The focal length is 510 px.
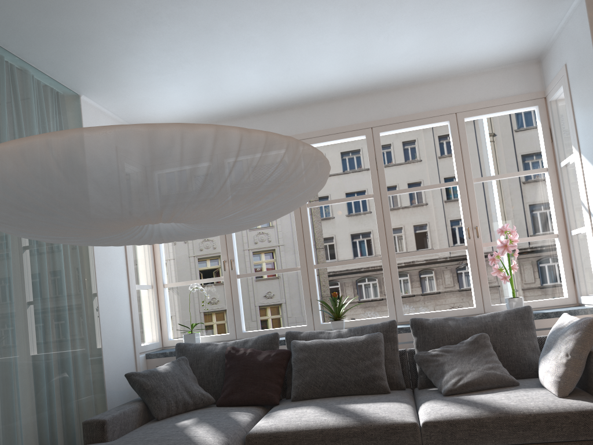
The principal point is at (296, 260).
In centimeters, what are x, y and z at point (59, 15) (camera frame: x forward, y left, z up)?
(279, 129, 134)

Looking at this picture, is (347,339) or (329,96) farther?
(329,96)

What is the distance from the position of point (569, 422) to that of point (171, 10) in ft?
9.91

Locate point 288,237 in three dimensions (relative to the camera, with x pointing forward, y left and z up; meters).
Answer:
(61.68, 1.01, 2.86)

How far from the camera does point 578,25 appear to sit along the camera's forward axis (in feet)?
10.8

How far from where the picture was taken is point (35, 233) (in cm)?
192

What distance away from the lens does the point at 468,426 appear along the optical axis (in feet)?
8.57

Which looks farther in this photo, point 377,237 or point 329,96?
point 377,237

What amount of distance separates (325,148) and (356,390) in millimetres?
59762

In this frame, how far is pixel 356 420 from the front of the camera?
278cm

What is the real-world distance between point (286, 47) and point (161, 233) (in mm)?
1834

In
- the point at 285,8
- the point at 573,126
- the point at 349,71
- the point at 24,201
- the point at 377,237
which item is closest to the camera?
the point at 24,201

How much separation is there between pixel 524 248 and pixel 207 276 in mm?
36352

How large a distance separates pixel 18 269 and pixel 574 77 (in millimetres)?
3757

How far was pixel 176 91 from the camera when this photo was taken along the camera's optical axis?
391 cm

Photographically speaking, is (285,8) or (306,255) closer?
(285,8)

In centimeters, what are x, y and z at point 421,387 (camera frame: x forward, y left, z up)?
(342, -84, -85)

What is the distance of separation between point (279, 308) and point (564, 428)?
59.2 meters

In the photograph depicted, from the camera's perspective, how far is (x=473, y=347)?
331cm

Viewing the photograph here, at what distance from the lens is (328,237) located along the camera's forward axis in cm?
6120

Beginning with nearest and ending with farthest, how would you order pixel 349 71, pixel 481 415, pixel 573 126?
pixel 481 415
pixel 573 126
pixel 349 71

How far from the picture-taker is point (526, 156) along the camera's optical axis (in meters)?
50.0

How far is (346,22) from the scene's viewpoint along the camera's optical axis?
3208 mm
